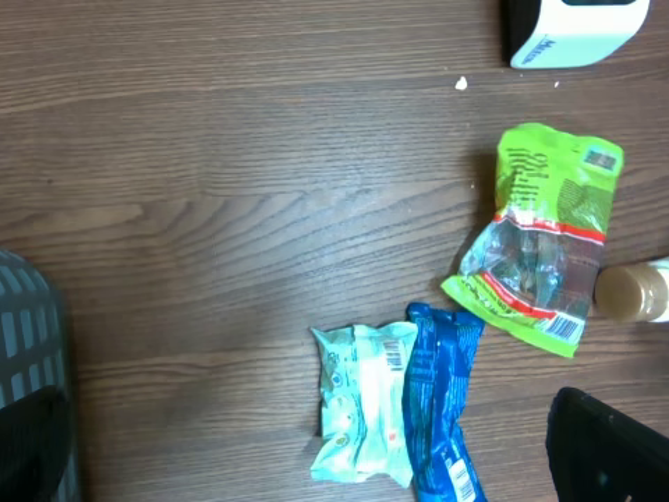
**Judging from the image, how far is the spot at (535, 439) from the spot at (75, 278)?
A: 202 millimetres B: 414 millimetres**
B: 414 millimetres

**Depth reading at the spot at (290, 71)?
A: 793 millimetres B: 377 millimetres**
B: 377 millimetres

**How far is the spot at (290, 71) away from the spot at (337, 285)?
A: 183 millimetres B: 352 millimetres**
A: 183 millimetres

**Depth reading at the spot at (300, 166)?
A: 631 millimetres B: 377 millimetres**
B: 377 millimetres

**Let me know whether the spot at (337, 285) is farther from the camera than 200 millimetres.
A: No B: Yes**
B: Yes

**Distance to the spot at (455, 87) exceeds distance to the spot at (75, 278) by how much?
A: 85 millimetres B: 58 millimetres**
B: 58 millimetres

